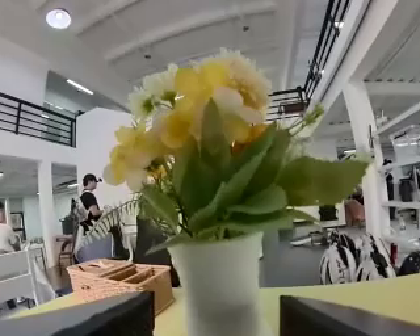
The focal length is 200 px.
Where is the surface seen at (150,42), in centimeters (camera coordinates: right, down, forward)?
(-180.9, -390.7, 566.8)

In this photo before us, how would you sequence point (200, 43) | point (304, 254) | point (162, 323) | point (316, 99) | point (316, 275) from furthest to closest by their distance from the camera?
point (200, 43) > point (316, 99) > point (304, 254) > point (316, 275) > point (162, 323)

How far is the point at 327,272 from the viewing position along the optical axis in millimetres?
1467

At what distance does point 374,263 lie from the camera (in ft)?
3.56

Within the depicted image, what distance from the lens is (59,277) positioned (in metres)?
2.56

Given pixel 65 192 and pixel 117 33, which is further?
pixel 65 192

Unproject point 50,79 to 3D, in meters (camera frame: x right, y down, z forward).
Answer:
(-4.752, -2.841, 4.971)

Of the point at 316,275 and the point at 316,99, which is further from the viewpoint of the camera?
the point at 316,99

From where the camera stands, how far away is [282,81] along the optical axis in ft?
23.40

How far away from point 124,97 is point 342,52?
21.554ft

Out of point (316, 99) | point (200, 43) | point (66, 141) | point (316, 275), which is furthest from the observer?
point (200, 43)

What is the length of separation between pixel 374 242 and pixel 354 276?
1.472 ft

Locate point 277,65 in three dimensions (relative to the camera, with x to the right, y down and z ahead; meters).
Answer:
(2.525, -3.977, 7.132)

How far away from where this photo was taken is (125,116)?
13.556 ft

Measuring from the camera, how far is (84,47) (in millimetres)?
5236

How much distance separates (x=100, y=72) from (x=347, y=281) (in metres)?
7.63

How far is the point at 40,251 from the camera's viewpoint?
3.34 metres

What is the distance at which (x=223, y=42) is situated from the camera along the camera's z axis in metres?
6.03

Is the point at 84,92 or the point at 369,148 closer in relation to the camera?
the point at 369,148

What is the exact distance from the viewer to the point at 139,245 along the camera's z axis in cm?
149.7

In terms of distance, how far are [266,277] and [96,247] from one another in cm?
194.8

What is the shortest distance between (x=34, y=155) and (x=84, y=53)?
143.45 inches

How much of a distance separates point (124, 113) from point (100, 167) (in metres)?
1.29
